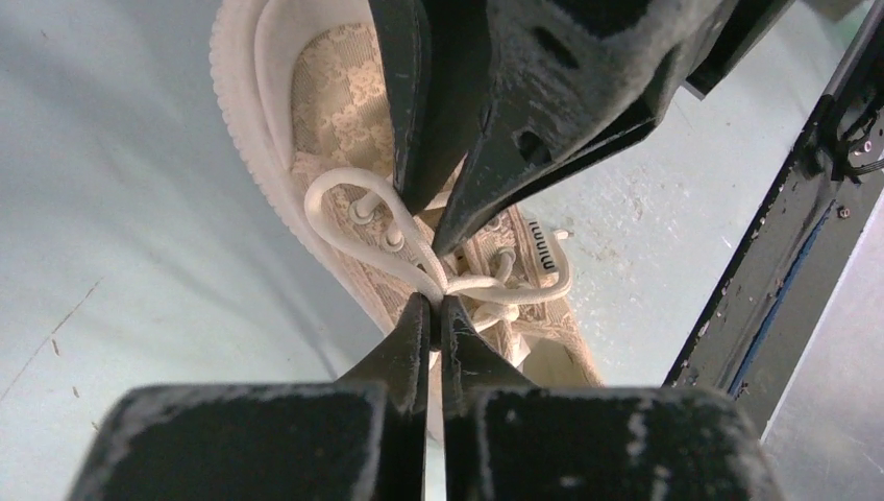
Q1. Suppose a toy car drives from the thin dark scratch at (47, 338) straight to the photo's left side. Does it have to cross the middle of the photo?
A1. no

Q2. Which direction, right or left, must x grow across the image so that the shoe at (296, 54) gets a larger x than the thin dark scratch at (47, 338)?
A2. right

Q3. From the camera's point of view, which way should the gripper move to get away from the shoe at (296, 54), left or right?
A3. right

